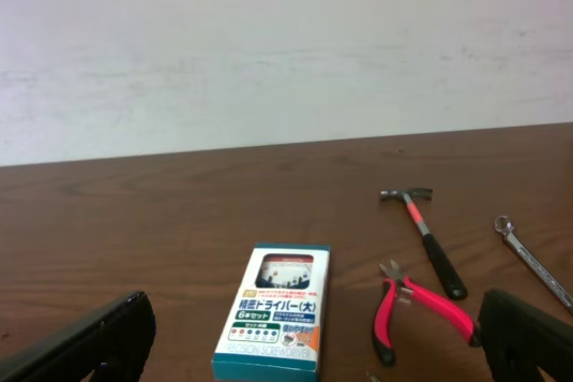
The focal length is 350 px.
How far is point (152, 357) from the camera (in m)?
0.273
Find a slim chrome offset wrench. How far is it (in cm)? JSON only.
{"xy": [503, 226], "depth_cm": 39.0}
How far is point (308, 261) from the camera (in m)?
0.327
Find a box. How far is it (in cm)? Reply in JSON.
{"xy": [268, 343], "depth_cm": 25.5}
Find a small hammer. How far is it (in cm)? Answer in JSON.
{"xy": [454, 288], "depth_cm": 30.5}
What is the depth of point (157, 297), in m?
0.327
